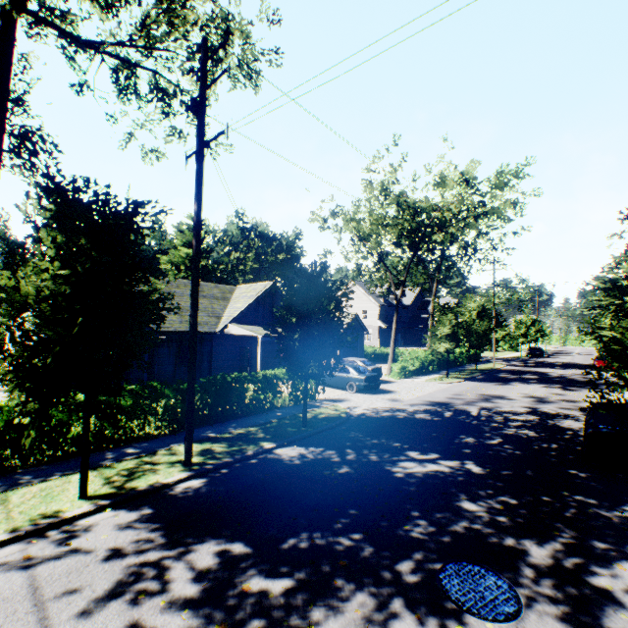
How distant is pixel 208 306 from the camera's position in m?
25.5

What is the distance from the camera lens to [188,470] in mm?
8258

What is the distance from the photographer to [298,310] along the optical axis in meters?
11.9

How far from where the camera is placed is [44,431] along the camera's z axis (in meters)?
8.47

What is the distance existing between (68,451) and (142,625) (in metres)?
6.65

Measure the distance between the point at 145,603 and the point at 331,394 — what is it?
14440 mm

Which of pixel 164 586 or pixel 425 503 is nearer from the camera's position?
pixel 164 586

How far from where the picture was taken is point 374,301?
168 feet

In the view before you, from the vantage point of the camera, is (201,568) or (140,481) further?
(140,481)

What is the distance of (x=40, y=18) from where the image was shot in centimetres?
940

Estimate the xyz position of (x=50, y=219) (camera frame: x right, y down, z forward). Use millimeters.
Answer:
(-5529, -1987, 6590)

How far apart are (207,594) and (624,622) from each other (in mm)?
5810

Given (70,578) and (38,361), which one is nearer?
(70,578)

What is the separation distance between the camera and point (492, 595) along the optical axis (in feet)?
15.4

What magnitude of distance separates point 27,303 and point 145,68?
11888mm

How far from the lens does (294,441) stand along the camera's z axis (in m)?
10.8

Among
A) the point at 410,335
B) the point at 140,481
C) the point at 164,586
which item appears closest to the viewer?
the point at 164,586

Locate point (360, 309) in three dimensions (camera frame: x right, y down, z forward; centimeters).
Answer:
(791, -75, 5328)

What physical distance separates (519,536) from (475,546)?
1.05 m

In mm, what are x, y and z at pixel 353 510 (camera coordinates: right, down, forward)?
(859, 4251, 6785)

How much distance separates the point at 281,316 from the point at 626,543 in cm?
1025

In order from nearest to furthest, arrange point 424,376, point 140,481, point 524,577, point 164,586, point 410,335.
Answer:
point 164,586 → point 524,577 → point 140,481 → point 424,376 → point 410,335

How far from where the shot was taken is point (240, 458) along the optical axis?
30.1 ft
